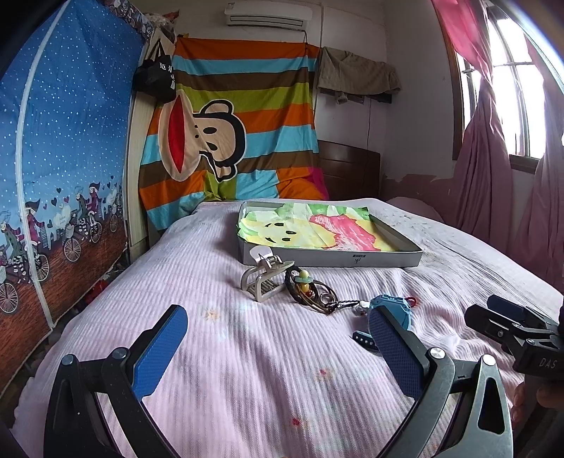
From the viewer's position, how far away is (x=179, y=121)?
1.204 m

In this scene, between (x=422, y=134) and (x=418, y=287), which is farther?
(x=422, y=134)

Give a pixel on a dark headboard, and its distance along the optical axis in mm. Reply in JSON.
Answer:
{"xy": [347, 172], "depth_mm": 1755}

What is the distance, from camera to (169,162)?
1198 mm

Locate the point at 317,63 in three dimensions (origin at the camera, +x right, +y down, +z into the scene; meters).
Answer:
(0.347, -1.624, 1.402)

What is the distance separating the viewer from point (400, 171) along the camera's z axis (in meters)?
1.532

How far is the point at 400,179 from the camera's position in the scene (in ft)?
5.059

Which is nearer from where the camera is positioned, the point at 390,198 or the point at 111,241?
the point at 111,241

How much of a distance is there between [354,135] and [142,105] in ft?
5.601

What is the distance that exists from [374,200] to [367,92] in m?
1.514

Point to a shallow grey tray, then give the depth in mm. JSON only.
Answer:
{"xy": [331, 261], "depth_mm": 329}

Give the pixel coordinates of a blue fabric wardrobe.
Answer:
(53, 169)

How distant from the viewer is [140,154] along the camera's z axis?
110.9 centimetres

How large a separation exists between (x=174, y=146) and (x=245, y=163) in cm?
52.0

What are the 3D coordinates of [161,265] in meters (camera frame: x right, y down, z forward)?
(-0.139, 0.024, 0.231)

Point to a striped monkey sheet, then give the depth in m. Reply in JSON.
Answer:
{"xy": [229, 134], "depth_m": 1.431}

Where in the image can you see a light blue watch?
[392,307]

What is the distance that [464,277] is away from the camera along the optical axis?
0.296 m

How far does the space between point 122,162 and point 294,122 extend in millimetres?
1246

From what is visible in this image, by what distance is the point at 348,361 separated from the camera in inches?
6.33

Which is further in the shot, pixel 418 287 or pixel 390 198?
pixel 390 198

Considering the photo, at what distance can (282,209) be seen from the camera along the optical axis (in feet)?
1.756
